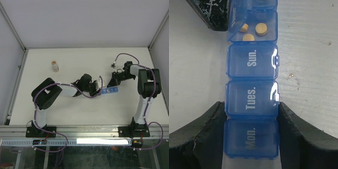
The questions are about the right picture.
lens-to-pill organiser at pixel (251, 94) distance: 13 cm.
